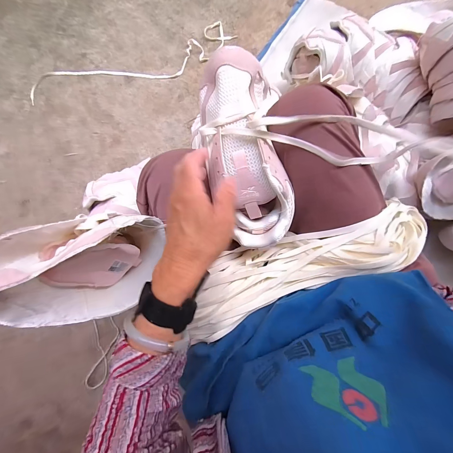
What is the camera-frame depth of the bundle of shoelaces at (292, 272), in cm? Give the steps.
Edges: (196, 307), (425, 219)
Actual size parallel to the image plane ≈ 34.5 cm
Size in pixels = sqrt((425 - 196)^2 + (307 - 219)^2) = 245 px
Focal length ≈ 250 px
Depth = focal length * actual size / size in pixels = 250 * 34.5 / 245 = 35.2 cm
